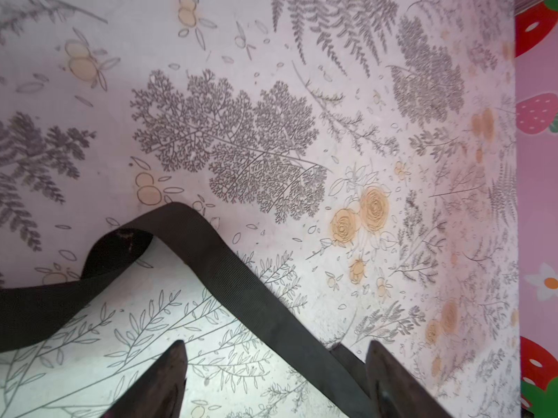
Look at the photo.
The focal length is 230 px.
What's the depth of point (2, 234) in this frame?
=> 9.5cm
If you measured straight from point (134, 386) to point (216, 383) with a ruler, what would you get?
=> 8.4cm
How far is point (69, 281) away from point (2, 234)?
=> 2.9cm
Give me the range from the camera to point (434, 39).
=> 27.3cm
